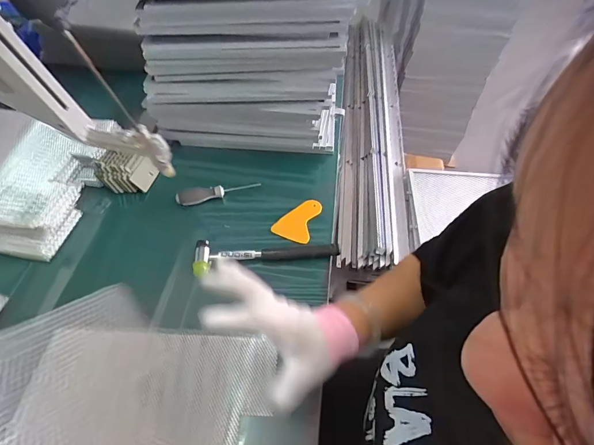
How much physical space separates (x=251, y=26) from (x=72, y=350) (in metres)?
0.51

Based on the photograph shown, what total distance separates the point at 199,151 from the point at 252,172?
12.4 cm

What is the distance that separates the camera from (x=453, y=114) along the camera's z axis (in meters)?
1.57

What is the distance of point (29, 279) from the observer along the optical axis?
62.8 cm

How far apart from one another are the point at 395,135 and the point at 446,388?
85.9 centimetres

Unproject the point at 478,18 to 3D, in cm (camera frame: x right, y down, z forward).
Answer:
(64.6, -72.6, 125.6)

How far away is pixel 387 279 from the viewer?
464 millimetres

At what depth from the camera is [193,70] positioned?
0.61 meters

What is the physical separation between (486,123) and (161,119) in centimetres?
130.4

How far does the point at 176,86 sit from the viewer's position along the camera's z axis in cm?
63.1

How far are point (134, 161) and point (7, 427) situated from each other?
0.53 meters

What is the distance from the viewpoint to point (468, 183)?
93.6cm

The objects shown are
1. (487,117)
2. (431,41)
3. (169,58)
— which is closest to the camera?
(169,58)

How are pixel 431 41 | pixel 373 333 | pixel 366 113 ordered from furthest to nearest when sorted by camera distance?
pixel 431 41 > pixel 366 113 > pixel 373 333

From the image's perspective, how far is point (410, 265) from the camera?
0.48 metres

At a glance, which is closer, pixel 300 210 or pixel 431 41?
pixel 300 210

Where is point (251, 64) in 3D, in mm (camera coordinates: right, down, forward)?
(-79, -273, 607)

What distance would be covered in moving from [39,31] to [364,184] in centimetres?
93.5

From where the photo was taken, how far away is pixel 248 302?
1.128 ft

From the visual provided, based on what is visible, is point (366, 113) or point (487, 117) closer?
point (366, 113)

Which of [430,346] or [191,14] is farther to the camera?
[191,14]

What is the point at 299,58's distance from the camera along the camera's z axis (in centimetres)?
59.1

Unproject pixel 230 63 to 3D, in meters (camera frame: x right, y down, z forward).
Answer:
(-0.115, -0.275, 0.609)
